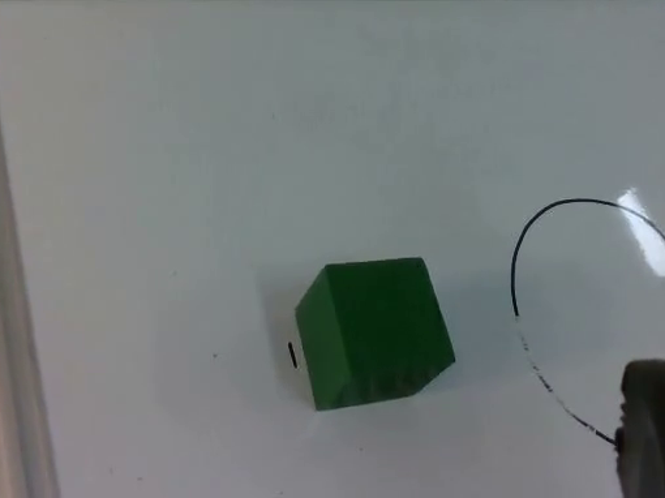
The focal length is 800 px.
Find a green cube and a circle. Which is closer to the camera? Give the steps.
Green cube: pixel (376, 331), depth ≈ 33.1 cm
Circle: pixel (565, 301), depth ≈ 44.7 cm
Comparison: 33.1 < 44.7
Answer: green cube
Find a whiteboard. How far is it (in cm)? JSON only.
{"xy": [198, 132], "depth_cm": 42.7}
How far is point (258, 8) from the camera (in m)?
0.491
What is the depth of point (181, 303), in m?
0.372
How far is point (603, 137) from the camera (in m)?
0.533
